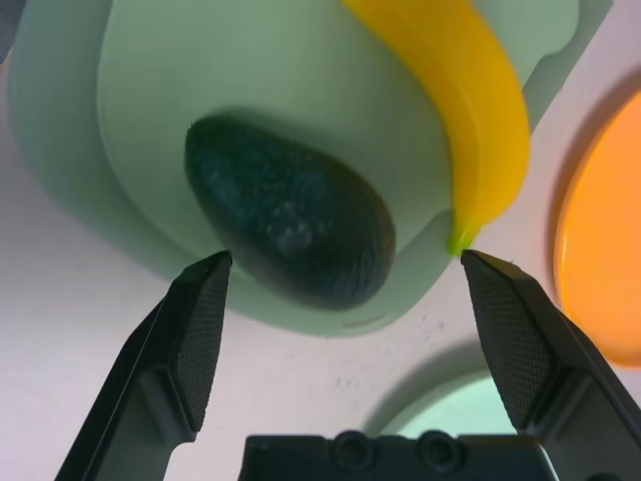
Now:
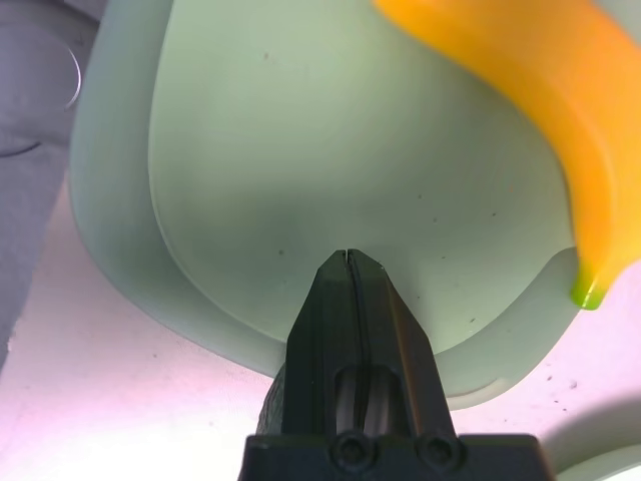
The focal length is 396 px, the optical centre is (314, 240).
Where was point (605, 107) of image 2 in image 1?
[482, 97]
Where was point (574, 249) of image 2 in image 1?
[452, 209]
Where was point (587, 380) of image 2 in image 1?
[451, 321]
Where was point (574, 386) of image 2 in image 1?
[441, 326]
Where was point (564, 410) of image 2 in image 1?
[432, 345]
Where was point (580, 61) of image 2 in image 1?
[469, 57]
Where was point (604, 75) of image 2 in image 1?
[484, 72]
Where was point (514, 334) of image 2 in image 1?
[401, 277]
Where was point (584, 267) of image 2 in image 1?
[457, 225]
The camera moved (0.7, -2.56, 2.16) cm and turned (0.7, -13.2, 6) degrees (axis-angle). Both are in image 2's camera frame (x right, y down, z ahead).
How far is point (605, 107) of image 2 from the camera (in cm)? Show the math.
Match in image 1: (482, 97)
Lens distortion: small
With the camera's turn undone = (482, 97) rotated by (-0.7, 13.2, -6) degrees = (583, 60)
Disparity in y = 60 - 107 = -47 px
Pixels from centre = 60 - 240 = -180 px
Depth = (focal length × move down - pixels from centre × move ahead) / disparity = (396 × (-2.56) - (-180) × 2.16) / (-47) = (-1013.76 - (-388.8)) / (-47) = -624.96 / (-47) = 13.3 cm
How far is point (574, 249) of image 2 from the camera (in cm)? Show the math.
Match in image 1: (452, 209)
Lens distortion: small
With the camera's turn undone = (452, 209) rotated by (-0.7, 13.2, -6) degrees = (561, 189)
Disparity in y = 189 - 249 = -60 px
Pixels from centre = 189 - 240 = -51 px
Depth = (focal length × move down - pixels from centre × move ahead) / disparity = (396 × (-2.56) - (-51) × 2.16) / (-60) = (-1013.76 - (-110.16)) / (-60) = -903.6 / (-60) = 15.1 cm
